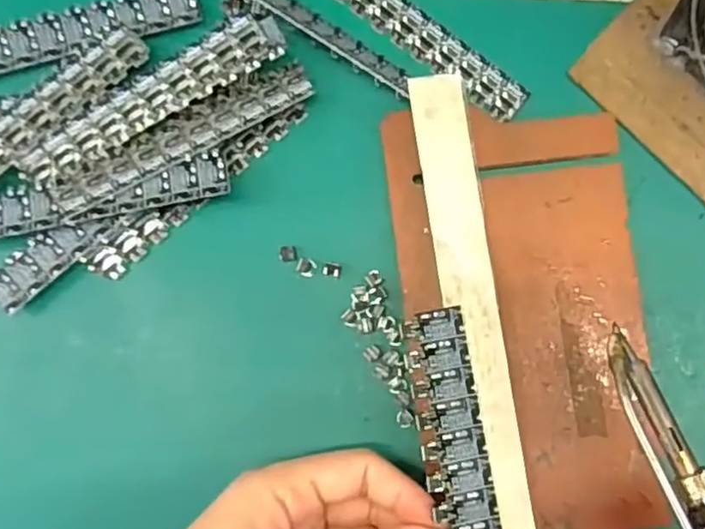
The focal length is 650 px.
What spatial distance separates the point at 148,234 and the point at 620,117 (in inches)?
8.15

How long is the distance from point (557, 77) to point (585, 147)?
1.40 inches

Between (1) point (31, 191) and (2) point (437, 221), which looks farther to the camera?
(1) point (31, 191)

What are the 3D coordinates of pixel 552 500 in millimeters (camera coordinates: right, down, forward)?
(82, 97, 251)

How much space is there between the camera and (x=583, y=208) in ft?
0.87

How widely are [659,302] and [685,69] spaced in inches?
4.16

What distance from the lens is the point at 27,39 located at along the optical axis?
31.6cm

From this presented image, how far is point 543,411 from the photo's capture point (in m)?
0.26

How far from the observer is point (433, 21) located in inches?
11.60

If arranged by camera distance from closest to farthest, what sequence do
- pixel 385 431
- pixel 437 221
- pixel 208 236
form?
pixel 437 221, pixel 385 431, pixel 208 236

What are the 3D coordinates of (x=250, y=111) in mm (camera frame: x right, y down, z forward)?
(-38, -62, 289)

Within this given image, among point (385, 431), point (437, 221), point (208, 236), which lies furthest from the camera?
point (208, 236)

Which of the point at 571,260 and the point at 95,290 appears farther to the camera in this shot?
the point at 95,290

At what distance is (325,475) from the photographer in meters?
0.24

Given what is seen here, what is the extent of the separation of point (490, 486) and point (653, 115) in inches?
6.86

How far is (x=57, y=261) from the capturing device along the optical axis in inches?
11.74

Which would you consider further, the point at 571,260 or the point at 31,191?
the point at 31,191

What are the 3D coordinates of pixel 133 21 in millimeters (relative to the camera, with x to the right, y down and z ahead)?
(-86, -101, 309)

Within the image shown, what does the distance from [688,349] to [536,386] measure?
69mm

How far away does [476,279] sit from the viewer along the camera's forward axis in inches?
9.39

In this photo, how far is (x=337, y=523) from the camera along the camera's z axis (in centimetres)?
25.2

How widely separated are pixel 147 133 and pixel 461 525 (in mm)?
198

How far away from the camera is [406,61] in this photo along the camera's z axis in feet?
0.96
